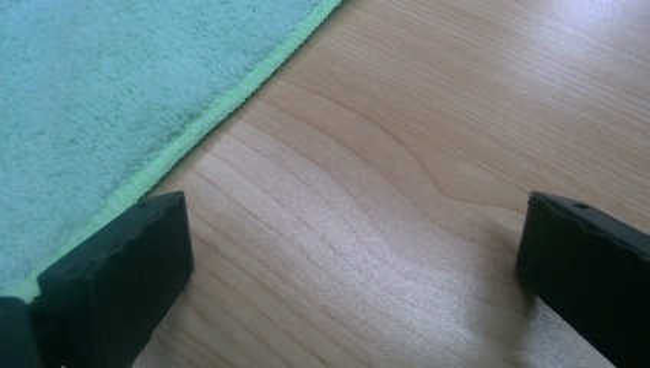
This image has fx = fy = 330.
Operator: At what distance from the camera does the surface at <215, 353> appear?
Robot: Somewhere near 8.6 cm.
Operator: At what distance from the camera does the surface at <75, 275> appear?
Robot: Somewhere near 5.1 cm.
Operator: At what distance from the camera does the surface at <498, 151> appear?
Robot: Somewhere near 11.3 cm.
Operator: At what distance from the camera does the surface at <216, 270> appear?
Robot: Somewhere near 9.6 cm.
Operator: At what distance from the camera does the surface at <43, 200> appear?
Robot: Somewhere near 10.2 cm.
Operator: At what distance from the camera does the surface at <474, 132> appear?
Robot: Somewhere near 11.6 cm.
